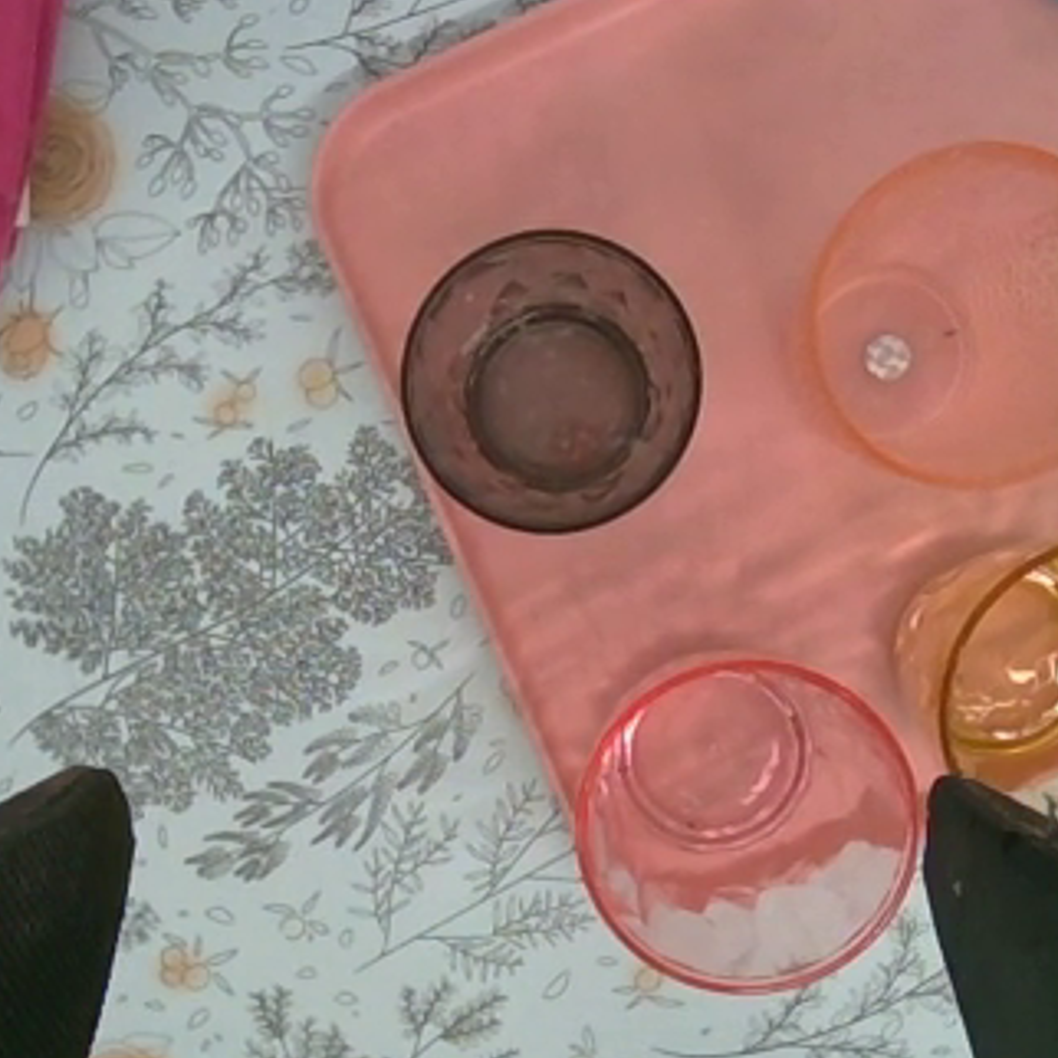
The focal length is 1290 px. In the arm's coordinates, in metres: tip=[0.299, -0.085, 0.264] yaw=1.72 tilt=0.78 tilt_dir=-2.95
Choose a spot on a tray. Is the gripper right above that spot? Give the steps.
Tray: pixel (737, 159)
Going straight down, the gripper lands at: (566, 627)
Error right in the image ≈ 0.050 m
Error up in the image ≈ 0.140 m
Image right, in the arm's axes = (cos(yaw), sin(yaw)) = (cos(1.72), sin(1.72)) = (-0.149, 0.989)
Image up, in the arm's axes = (-sin(yaw), cos(yaw)) = (-0.989, -0.149)
Move = error right * image right + error up * image up = 0.050 * (-0.149, 0.989) + 0.140 * (-0.989, -0.149) = (-0.146, 0.029) m
Goal = tip + move = (0.299, -0.085) + (-0.146, 0.029) = (0.153, -0.056) m
Length of the move = sqrt((-0.146)^2 + 0.029^2) = 0.149 m
Lined up (within 0.02 m)? 0.149 >= 0.02, so no
